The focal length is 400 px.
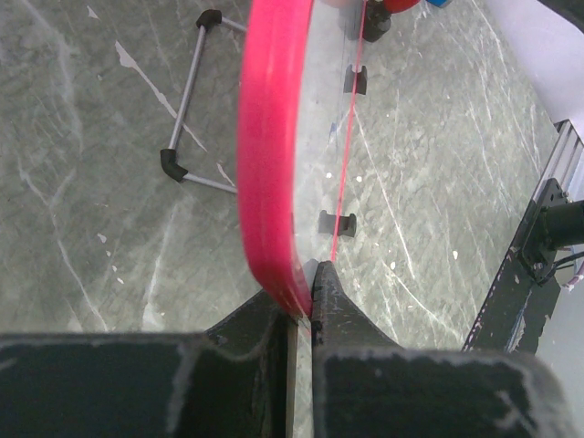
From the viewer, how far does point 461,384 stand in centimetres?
3.1

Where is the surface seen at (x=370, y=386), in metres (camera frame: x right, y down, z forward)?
(0.006, 0.014, 0.031)

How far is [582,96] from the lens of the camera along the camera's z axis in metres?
0.686

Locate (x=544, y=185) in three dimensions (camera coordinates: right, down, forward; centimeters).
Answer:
(41.0, -5.4, 60.3)

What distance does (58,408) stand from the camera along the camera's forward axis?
1.27 inches

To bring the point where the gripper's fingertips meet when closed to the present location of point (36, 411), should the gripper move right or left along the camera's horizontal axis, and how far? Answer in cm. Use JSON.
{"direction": "left", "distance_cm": 2.7}

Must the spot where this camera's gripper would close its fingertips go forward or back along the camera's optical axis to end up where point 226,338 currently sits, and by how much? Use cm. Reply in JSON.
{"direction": "back", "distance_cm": 7.1}

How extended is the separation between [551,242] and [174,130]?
0.535 meters

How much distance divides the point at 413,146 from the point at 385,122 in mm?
47

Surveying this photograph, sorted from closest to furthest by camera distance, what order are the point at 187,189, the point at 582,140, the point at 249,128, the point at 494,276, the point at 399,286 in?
the point at 249,128 → the point at 187,189 → the point at 399,286 → the point at 494,276 → the point at 582,140

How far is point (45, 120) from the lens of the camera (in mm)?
261

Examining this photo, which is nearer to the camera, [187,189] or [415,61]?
[187,189]

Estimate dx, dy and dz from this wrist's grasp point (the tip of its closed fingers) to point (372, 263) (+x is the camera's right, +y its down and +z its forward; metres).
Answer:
(0.073, 0.025, 0.231)

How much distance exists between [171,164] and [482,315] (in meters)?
0.384

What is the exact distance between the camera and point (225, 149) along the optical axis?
32.2cm

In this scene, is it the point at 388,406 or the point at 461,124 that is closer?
the point at 388,406

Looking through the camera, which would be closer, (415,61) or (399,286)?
(399,286)

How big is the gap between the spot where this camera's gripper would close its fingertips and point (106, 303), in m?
0.167

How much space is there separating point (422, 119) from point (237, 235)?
0.287 metres

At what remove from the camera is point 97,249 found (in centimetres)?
26.1

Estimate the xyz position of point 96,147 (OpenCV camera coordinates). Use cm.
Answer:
(-13.0, -4.8, 27.3)

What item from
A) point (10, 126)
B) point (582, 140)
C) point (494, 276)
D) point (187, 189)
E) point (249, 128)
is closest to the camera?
point (249, 128)

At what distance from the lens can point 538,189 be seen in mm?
593

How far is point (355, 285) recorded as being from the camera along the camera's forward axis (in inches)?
14.28

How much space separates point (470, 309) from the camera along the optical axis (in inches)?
17.44

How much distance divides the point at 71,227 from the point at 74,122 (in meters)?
0.070

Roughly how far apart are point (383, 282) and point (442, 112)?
25.2cm
